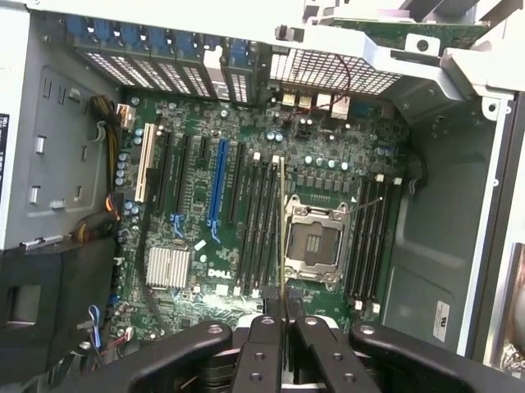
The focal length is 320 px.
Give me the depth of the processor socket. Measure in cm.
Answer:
36.5
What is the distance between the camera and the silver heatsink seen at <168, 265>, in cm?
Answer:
36.1
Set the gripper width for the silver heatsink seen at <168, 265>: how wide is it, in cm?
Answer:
4.5
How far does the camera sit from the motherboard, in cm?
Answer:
36.5
